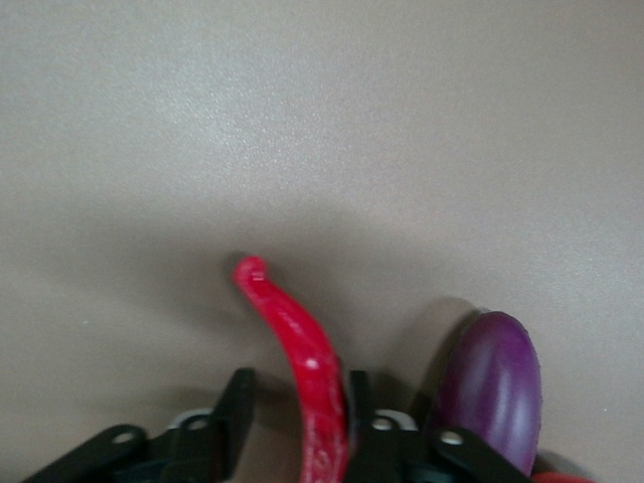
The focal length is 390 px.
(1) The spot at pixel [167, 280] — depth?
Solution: 14.6 cm.
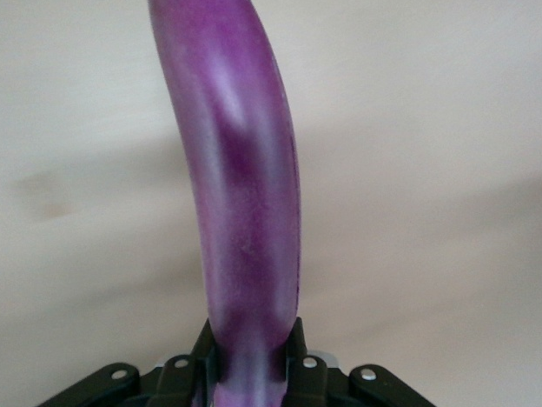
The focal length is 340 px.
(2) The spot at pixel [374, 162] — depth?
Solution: 24.7 cm.
